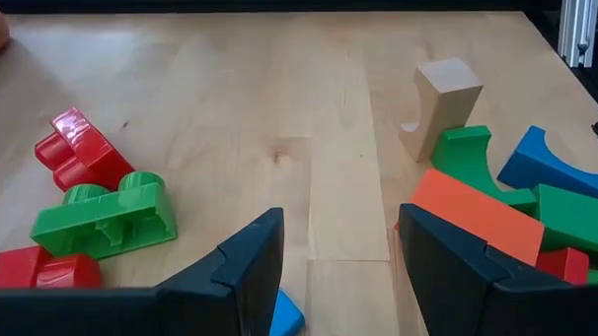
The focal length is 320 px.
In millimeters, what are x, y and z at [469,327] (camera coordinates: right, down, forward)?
(35, 33, 64)

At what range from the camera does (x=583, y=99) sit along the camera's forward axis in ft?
0.846

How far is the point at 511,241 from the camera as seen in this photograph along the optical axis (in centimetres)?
14.3

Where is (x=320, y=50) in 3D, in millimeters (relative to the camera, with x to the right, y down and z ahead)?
(21, -117, 318)

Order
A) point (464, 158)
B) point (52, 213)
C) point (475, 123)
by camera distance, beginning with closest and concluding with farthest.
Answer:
point (52, 213) → point (464, 158) → point (475, 123)

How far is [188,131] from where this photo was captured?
253 mm

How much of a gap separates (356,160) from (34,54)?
351 millimetres

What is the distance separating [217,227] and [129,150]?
103 millimetres

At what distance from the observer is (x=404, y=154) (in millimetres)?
228

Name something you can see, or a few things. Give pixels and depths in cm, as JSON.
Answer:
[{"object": "green block", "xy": [107, 212], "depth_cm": 17.2}, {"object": "tan block", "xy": [441, 102], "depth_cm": 18.5}, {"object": "orange bar", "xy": [478, 217], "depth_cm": 15.0}]

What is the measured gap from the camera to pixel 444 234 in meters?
0.079

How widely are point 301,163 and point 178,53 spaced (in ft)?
0.634

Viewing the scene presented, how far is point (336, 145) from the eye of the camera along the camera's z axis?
23.6cm

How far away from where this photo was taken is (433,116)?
0.193m

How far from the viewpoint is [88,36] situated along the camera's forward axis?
0.355 meters

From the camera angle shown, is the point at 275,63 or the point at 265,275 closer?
the point at 265,275

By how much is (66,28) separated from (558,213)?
1.594ft

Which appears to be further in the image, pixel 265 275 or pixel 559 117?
pixel 559 117
